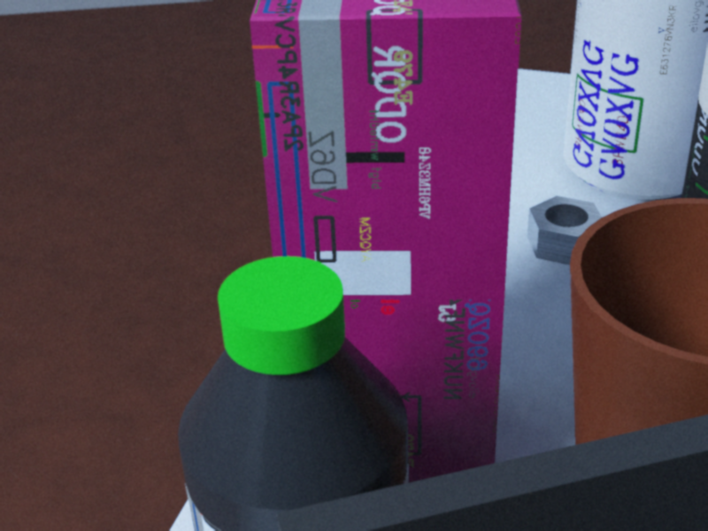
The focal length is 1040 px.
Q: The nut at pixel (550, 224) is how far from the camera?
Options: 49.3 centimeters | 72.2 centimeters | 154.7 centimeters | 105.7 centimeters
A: 49.3 centimeters
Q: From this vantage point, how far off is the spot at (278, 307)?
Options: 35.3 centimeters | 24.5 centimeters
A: 24.5 centimeters
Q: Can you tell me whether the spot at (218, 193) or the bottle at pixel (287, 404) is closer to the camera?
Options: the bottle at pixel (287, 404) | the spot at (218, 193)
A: the bottle at pixel (287, 404)
